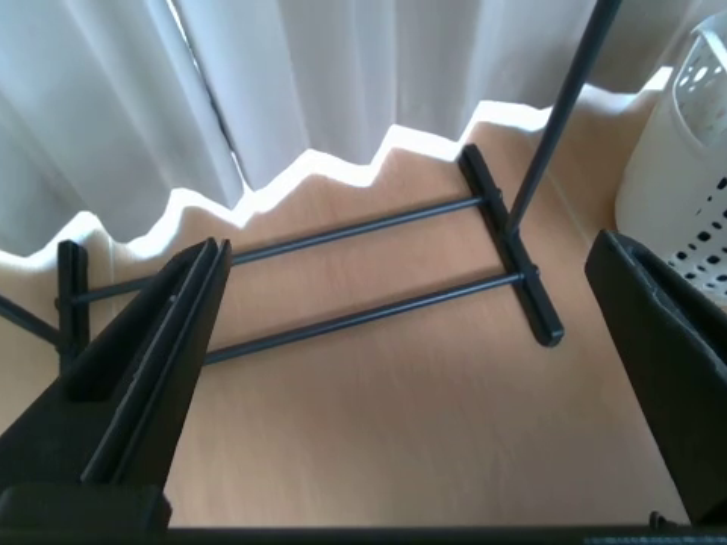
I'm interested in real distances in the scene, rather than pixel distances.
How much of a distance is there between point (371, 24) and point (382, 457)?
633 mm

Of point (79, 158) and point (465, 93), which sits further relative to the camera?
point (465, 93)

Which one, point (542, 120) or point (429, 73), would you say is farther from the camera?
point (542, 120)

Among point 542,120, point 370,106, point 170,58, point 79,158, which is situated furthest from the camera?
point 542,120

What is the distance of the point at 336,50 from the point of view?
72.3cm

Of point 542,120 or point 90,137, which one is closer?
point 90,137

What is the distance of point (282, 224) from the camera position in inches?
36.43

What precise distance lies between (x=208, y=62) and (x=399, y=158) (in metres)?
0.431

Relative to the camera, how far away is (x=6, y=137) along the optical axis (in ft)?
2.314

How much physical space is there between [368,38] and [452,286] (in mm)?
414

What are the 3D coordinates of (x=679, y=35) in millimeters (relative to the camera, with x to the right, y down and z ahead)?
(577, -433, 893)

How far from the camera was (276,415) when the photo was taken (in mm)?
766

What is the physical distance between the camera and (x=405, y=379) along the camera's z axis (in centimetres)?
78.4

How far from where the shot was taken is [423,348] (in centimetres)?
80.6

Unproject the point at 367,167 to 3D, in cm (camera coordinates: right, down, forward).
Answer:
(0.8, -20.7, 97.7)

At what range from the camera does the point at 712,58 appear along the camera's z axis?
551 millimetres

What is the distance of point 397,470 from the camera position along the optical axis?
72.2 cm

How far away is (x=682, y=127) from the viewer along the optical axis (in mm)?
623

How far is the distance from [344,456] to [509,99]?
73.0cm

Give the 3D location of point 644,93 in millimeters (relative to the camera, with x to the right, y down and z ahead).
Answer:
(592, -379, 1033)

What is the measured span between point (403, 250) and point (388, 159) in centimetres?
20.8

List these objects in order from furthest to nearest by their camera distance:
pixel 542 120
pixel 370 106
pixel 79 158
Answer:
1. pixel 542 120
2. pixel 370 106
3. pixel 79 158

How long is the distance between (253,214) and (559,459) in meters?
0.656
